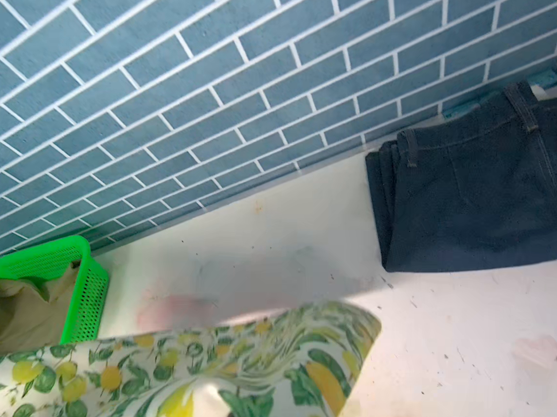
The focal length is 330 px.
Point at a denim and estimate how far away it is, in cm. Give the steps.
Position in the image: (512, 186)
Endpoints: (493, 96), (518, 265)
Apparent size = √((518 − 493)² + (265 − 96)²) = 171 px
True size ≈ 21.4 cm
Depth = focal length × true size / apparent size = 330 × 21.4 / 171 = 41.3 cm
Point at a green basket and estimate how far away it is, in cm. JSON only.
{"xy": [38, 263], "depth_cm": 74.7}
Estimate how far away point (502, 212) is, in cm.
40.0
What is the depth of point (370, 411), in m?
0.406
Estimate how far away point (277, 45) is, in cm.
44.4
